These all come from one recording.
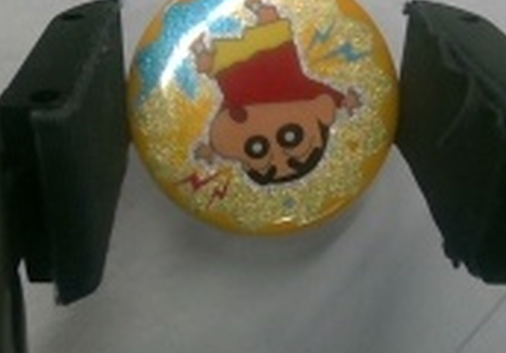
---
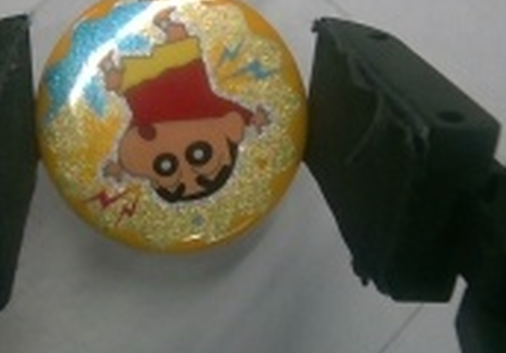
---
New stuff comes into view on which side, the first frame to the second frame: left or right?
Right
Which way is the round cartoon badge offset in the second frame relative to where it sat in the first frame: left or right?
Left
